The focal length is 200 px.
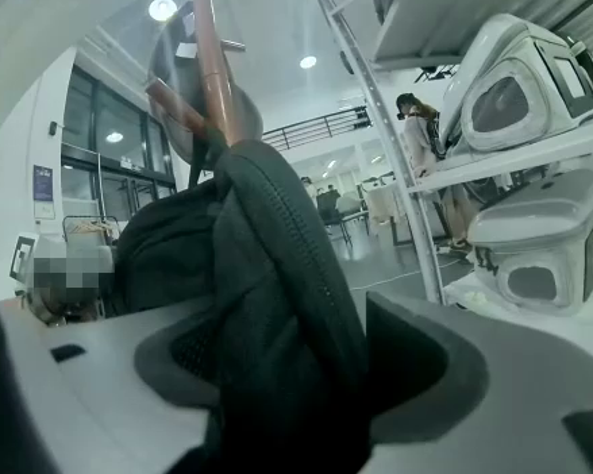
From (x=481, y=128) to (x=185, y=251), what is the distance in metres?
0.498

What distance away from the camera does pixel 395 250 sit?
88.72 inches

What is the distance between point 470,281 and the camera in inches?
20.92

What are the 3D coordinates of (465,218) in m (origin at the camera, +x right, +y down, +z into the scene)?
(1.522, -0.107, 1.516)

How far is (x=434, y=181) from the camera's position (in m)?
0.421

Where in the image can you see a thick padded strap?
[280, 258]

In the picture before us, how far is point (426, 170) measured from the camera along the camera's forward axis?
502 mm

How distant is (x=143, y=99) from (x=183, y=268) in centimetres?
595.2

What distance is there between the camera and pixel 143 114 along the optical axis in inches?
159.52

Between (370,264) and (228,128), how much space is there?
7.265 ft

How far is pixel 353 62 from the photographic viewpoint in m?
0.480

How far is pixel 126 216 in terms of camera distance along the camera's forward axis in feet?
11.187

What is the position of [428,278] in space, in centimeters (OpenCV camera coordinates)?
(39.5, 14.0, 55.7)

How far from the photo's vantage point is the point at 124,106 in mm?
3376

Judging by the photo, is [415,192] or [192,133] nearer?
[192,133]

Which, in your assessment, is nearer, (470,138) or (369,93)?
(470,138)

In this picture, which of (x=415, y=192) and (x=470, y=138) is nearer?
(x=470, y=138)

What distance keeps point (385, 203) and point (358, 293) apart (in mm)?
962
